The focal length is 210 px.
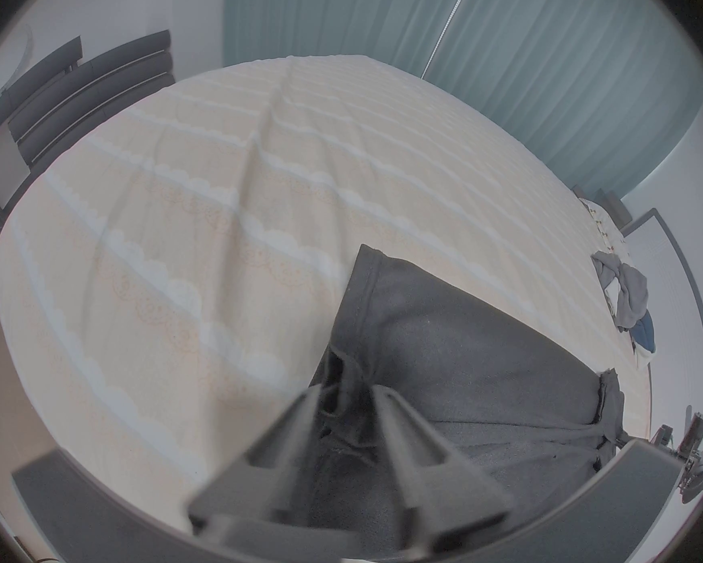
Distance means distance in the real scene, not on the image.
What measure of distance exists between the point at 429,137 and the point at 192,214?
37.1 centimetres

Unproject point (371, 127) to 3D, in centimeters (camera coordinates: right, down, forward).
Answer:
(3.0, -22.6, 26.4)

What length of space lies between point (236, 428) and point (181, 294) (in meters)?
0.084

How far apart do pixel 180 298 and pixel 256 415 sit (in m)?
0.081

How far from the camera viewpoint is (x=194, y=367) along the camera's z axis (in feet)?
0.299

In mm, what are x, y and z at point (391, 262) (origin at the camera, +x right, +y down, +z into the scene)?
(31, -15, 161)

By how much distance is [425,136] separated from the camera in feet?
0.995

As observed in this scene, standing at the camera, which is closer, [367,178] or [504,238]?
[367,178]

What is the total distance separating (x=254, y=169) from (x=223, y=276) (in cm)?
11.0

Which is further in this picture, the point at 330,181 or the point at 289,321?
the point at 330,181

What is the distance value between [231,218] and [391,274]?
0.406ft

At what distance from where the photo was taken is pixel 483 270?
19.2cm

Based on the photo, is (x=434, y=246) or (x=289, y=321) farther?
(x=434, y=246)

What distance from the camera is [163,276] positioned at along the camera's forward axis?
0.105 meters

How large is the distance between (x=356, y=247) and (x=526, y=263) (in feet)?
0.773

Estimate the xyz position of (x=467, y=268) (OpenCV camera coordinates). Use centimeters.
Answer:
(11.1, -1.2, 18.5)

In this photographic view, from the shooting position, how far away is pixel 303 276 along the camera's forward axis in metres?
0.135

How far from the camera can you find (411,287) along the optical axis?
155mm

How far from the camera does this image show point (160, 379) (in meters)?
0.081

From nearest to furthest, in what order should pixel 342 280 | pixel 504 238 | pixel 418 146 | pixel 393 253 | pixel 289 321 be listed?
1. pixel 289 321
2. pixel 342 280
3. pixel 393 253
4. pixel 504 238
5. pixel 418 146

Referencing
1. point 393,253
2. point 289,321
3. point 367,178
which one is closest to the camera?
point 289,321

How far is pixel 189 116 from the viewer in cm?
18.8

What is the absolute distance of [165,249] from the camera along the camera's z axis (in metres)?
0.112
